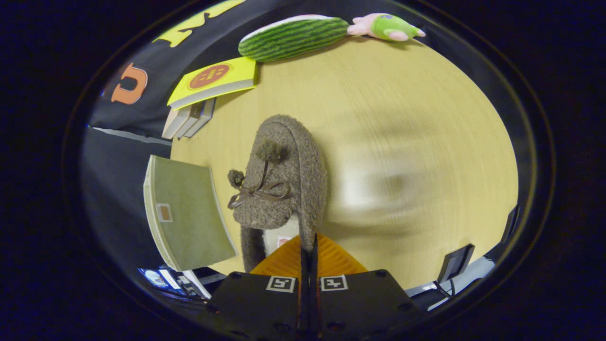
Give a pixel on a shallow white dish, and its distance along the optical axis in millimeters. Not in frame
